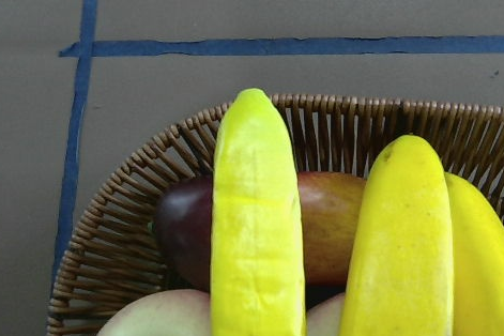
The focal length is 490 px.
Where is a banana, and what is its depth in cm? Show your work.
Location: (258, 272)
Edges: (211, 272), (303, 270)
Apparent size = √((303 - 211)² + (272 - 270)²) = 92 px
Physical size ≈ 3.2 cm
Depth = focal length × physical size / apparent size = 490 × 3.2 / 92 = 17.0 cm
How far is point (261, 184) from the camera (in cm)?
18.2
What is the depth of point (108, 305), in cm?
25.9
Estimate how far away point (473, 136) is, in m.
0.235
